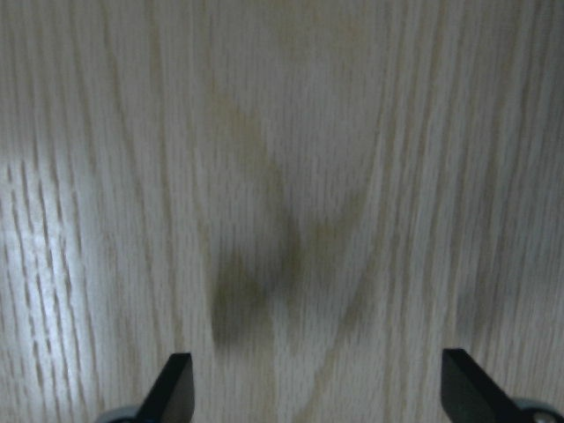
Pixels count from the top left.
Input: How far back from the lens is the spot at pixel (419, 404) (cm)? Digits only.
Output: 19
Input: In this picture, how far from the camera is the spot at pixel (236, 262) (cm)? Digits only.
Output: 18
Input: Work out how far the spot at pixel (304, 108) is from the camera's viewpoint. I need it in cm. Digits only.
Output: 16
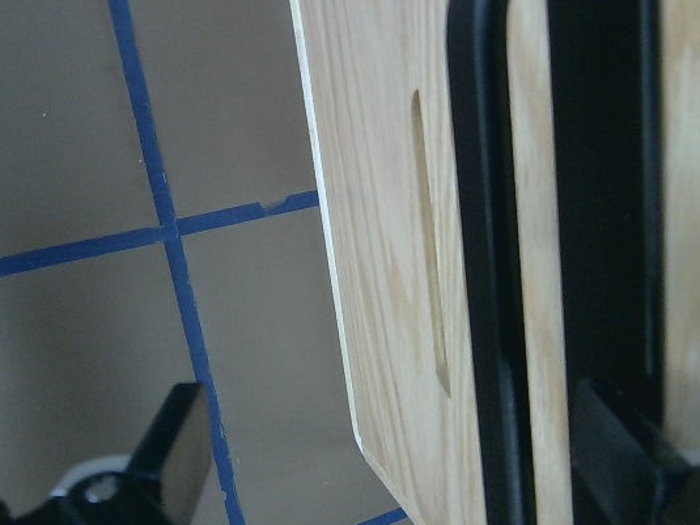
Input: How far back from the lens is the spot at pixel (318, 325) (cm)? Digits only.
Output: 35
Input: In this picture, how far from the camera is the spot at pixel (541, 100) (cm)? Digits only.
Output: 15
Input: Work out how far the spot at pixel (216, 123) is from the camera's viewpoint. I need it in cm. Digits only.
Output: 31
